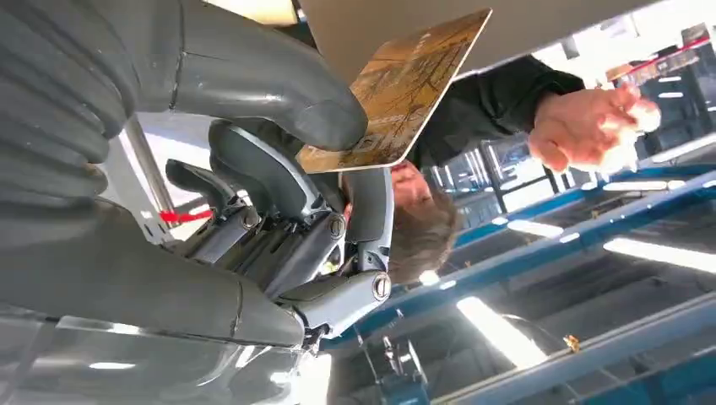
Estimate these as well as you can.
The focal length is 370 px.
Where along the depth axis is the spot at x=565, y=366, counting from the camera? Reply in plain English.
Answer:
2.33 m.
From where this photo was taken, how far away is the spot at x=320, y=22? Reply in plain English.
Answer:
It's roughly 0.36 m from the lens.
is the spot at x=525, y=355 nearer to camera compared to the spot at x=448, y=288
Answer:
Yep
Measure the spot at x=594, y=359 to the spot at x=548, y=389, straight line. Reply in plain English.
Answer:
Looks like 0.35 m.
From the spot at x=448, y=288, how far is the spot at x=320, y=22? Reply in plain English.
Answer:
Just about 3.80 m.
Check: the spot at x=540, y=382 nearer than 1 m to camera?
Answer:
Nope
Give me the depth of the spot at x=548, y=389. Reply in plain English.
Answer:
Roughly 2.34 m.
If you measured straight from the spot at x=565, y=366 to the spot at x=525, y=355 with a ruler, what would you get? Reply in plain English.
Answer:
About 0.24 m apart.
